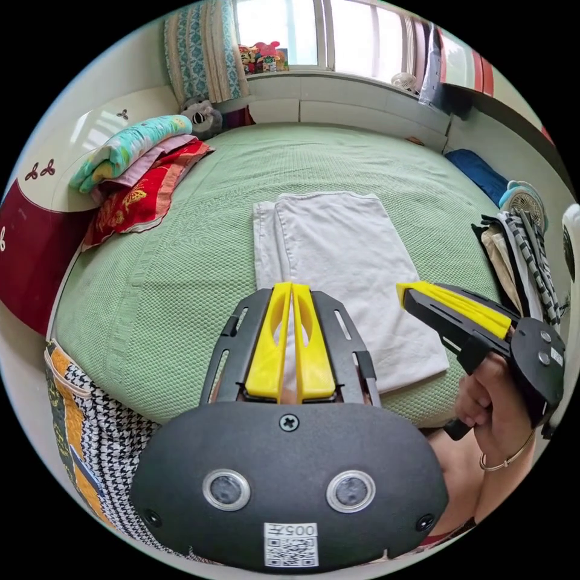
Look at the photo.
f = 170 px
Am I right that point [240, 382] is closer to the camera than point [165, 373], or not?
Yes
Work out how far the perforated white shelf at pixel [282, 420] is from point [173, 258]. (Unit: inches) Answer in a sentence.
I can't spot any perforated white shelf.
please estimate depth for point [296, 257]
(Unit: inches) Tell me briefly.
Maybe 10.2 inches.
